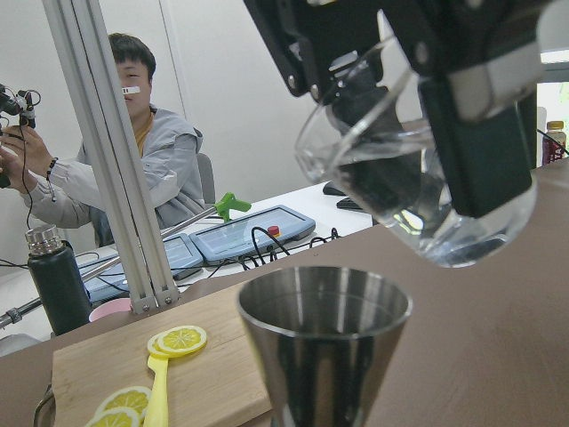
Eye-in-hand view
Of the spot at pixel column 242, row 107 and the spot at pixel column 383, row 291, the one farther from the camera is the spot at pixel column 242, row 107.
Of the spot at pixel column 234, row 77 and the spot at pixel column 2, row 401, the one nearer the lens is the spot at pixel column 2, row 401.
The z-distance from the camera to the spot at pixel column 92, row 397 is 43.0 cm.
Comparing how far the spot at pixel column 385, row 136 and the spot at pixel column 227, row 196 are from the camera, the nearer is the spot at pixel column 385, row 136.
